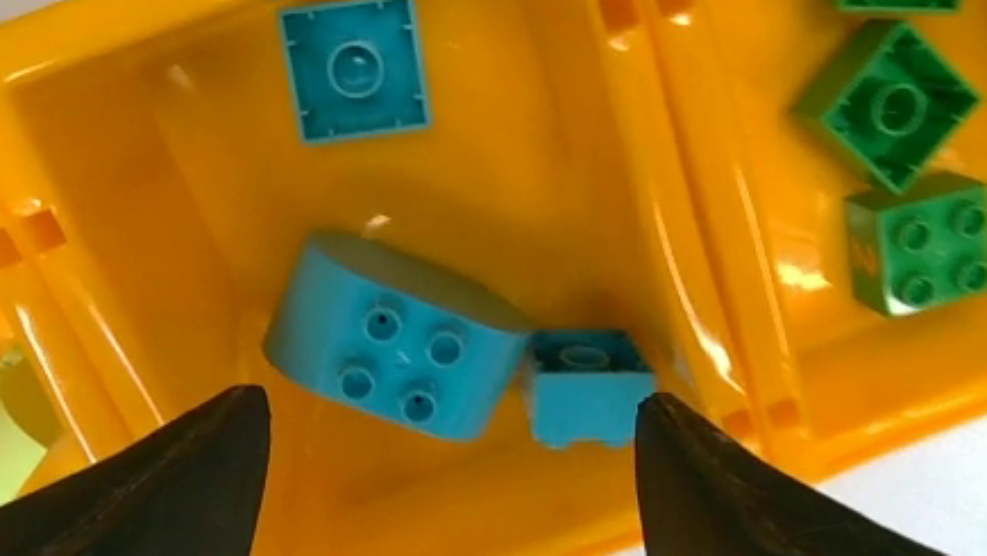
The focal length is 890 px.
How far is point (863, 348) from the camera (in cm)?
25.7
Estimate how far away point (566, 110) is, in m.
0.230
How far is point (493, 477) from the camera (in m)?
0.261
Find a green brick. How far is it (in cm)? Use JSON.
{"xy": [920, 246], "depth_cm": 23.7}
